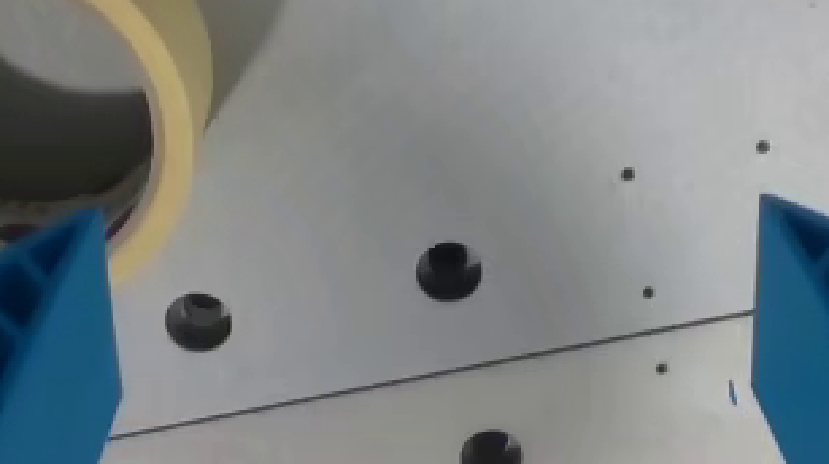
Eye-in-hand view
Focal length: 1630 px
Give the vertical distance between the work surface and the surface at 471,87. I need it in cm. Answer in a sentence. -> It's 0.0 cm up.
